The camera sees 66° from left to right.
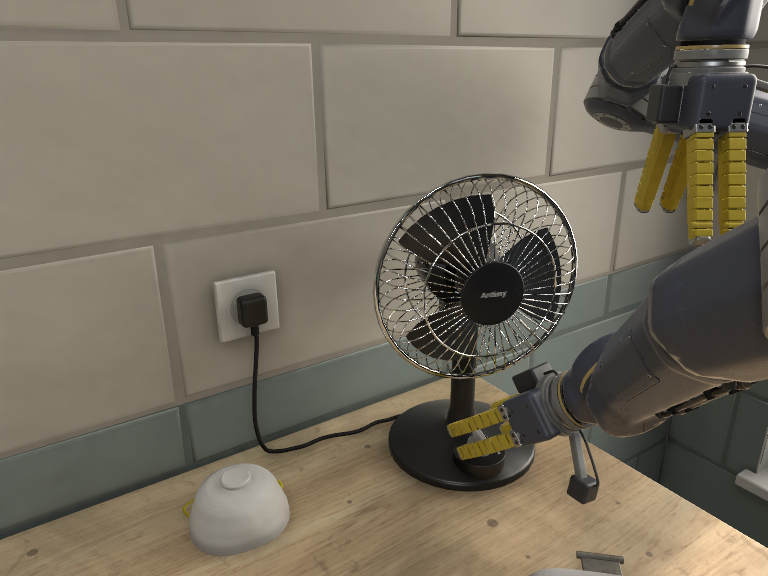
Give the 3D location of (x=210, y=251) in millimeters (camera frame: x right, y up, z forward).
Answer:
(-218, 46, 744)

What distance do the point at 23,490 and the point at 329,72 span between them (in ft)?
2.072

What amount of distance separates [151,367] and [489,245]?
0.446m

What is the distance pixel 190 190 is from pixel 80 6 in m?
0.214

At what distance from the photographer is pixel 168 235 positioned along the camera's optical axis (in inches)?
27.94

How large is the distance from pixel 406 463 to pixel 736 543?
397 mm

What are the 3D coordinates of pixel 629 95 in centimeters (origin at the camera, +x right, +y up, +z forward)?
(33.1, 26.0, 79.7)

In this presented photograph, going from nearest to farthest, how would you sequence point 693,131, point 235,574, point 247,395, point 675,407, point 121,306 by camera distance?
point 675,407 < point 693,131 < point 235,574 < point 121,306 < point 247,395

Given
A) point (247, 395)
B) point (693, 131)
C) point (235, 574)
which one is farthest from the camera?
point (247, 395)

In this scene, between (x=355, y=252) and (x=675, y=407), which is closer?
(x=675, y=407)

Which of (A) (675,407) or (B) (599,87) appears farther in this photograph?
(B) (599,87)

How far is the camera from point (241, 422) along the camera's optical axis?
84.1 cm

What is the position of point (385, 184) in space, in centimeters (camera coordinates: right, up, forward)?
(0.2, 15.1, 86.1)

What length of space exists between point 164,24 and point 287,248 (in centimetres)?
30.3

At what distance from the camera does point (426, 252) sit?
71.6 centimetres

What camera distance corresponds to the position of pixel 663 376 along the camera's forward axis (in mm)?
399

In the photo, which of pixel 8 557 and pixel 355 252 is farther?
pixel 355 252

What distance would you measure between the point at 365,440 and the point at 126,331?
1.206ft

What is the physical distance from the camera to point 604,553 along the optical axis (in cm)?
66.6

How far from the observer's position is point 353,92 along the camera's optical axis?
0.790 m

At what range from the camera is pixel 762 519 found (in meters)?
1.446

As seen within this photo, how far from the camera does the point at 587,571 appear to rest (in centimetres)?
61.1

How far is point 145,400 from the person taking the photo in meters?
0.752
